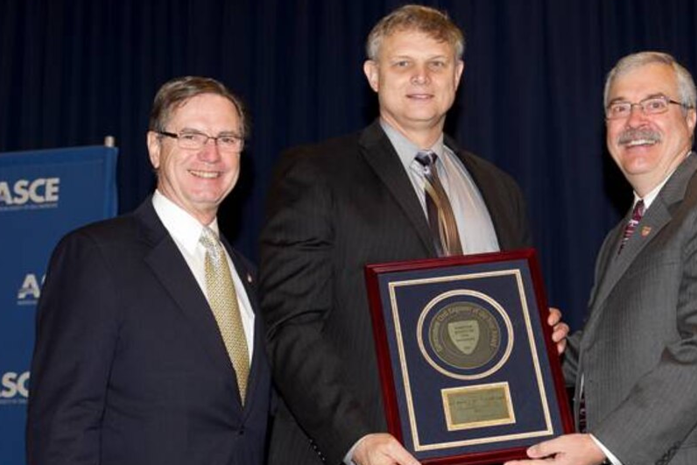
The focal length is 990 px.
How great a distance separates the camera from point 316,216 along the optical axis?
2969 millimetres

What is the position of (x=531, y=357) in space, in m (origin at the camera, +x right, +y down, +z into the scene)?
(0.53, 0.36, 2.85)

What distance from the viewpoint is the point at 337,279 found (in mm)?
2962

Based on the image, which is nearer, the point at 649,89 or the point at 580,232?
the point at 649,89

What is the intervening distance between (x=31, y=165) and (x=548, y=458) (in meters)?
3.84

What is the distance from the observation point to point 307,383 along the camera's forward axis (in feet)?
9.31

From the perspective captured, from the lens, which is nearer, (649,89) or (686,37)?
(649,89)

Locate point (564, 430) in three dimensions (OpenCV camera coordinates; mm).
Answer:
(606, 556, 2748)

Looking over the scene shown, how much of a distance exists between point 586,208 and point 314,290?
3134 mm

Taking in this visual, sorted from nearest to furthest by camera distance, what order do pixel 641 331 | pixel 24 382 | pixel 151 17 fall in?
1. pixel 641 331
2. pixel 24 382
3. pixel 151 17

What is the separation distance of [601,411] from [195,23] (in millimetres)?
4355

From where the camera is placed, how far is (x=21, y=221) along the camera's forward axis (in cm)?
557

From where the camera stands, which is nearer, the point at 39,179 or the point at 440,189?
the point at 440,189

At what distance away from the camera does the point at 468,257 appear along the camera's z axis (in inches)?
113

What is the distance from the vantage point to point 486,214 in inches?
129

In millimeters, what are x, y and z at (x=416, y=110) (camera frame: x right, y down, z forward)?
(217, -389, 3168)

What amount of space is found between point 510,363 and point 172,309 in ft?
3.25

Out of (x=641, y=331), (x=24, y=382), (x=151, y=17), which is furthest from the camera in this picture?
(x=151, y=17)

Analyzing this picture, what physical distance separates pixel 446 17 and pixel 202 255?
1.13 meters

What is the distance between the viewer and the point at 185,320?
2.88m

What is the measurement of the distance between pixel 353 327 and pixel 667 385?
91 cm

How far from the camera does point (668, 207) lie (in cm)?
301

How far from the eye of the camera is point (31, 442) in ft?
8.98
